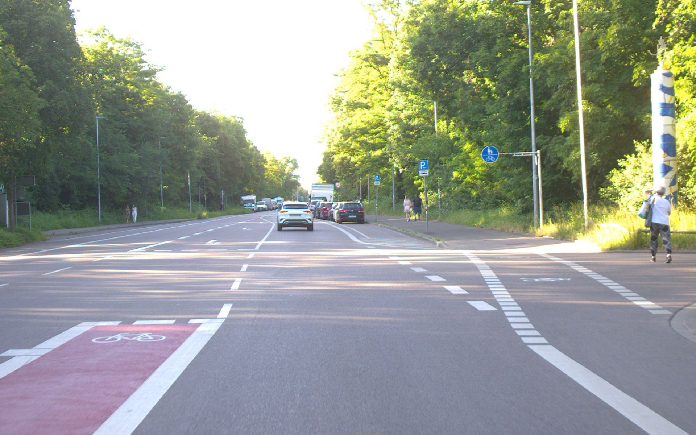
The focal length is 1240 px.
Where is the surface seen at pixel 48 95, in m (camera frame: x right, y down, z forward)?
(-10.92, -4.30, 45.57)

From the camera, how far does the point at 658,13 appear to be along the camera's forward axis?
4346cm

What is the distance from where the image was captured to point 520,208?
58.8 m

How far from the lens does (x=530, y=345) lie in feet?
41.6

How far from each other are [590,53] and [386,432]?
31.8m

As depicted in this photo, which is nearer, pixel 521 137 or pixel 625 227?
pixel 625 227

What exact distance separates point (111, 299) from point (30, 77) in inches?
1125

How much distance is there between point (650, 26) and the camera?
151 ft

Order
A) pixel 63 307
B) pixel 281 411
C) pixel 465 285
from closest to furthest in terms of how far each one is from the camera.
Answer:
pixel 281 411 < pixel 63 307 < pixel 465 285

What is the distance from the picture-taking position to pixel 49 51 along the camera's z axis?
2116 inches

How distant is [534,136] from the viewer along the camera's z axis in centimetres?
4974

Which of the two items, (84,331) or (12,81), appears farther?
(12,81)

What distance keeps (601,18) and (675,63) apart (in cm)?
774

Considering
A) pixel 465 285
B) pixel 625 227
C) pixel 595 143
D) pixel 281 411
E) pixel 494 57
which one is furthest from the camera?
pixel 494 57

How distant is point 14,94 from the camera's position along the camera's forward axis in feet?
147

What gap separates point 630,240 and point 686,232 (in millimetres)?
1540

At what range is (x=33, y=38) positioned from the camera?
54.3 m

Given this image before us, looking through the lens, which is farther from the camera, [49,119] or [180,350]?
[49,119]

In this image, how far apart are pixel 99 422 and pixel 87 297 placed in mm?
11226

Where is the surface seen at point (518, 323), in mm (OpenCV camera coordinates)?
(2044, 1299, 14695)

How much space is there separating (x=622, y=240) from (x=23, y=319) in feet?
69.5

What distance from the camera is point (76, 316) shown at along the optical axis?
16.0m

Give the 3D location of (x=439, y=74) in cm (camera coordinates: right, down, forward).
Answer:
(412, -606, 5448)
